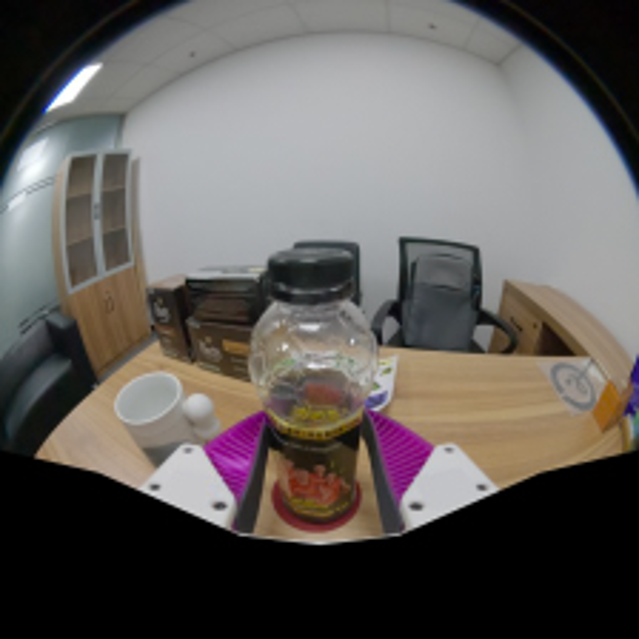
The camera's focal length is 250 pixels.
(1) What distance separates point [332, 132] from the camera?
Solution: Approx. 1.208 meters.
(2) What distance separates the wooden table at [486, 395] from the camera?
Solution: Approx. 0.321 meters.
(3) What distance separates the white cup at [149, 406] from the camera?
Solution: Approx. 0.239 meters.
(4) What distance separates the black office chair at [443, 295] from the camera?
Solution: Approx. 0.942 meters.
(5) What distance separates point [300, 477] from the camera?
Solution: Approx. 0.138 meters.
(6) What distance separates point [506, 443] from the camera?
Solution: Approx. 0.225 meters.
